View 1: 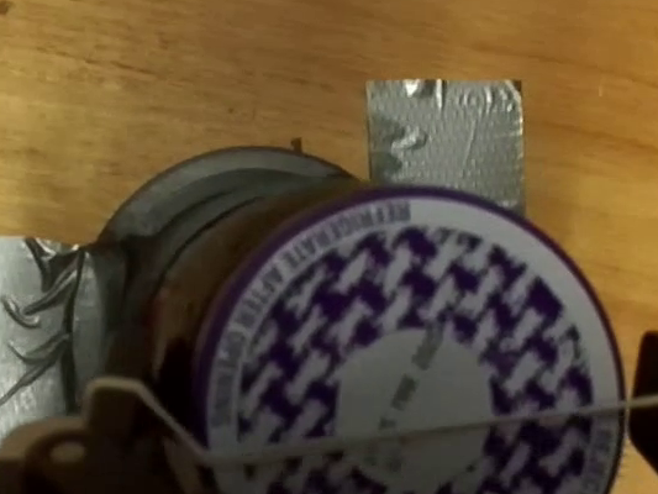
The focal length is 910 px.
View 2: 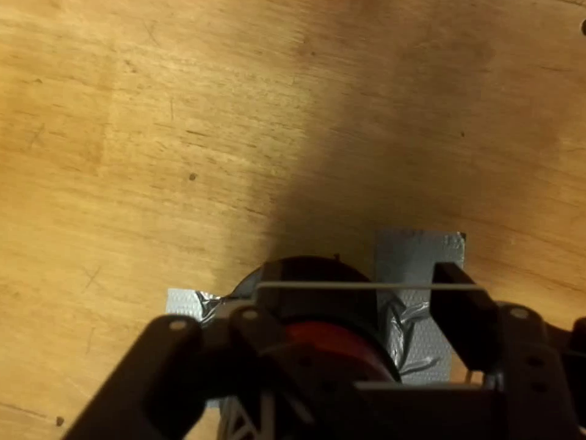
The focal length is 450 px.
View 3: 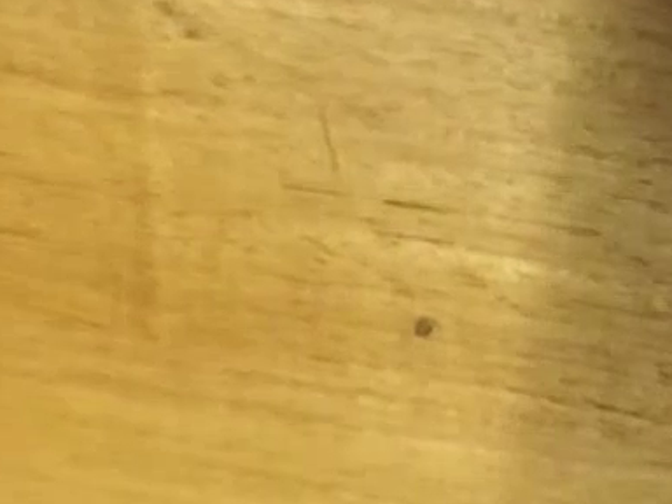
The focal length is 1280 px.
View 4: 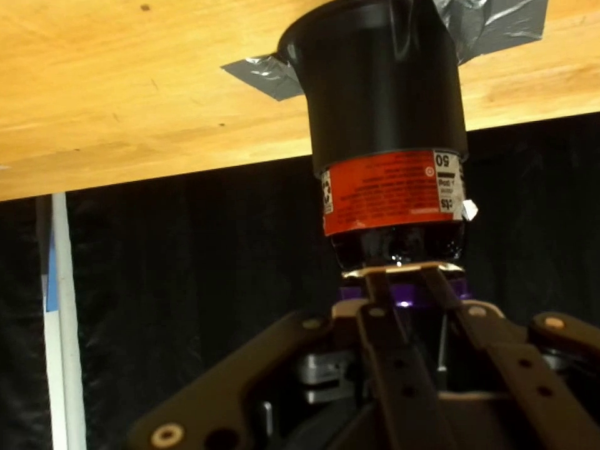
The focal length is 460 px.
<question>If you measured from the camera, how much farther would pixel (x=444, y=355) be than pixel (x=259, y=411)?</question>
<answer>4.1 centimeters</answer>
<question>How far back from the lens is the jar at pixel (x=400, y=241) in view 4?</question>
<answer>21.1 centimeters</answer>
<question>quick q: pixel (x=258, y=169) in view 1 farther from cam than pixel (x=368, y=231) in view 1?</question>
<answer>Yes</answer>
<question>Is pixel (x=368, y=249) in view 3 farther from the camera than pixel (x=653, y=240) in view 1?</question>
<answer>No</answer>
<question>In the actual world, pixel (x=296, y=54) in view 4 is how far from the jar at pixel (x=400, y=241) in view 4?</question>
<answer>10.8 centimeters</answer>
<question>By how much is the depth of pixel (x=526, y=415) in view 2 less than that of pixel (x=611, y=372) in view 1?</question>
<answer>6.9 centimeters</answer>
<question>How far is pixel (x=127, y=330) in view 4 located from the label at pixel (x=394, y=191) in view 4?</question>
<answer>73.7 centimeters</answer>
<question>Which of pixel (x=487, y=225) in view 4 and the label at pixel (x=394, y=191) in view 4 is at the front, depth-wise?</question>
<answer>The label at pixel (x=394, y=191) in view 4</answer>
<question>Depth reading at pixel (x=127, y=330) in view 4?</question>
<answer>82.6 centimeters</answer>
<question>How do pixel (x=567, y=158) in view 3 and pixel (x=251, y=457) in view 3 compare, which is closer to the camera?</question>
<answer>Pixel (x=567, y=158) in view 3</answer>
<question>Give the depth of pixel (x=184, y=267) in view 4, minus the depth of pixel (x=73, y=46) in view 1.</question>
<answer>54.9 centimeters</answer>
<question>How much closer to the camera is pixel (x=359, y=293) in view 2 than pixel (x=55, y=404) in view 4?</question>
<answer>59.5 centimeters</answer>
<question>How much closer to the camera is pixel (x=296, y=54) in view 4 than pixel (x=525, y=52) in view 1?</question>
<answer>4.9 centimeters</answer>
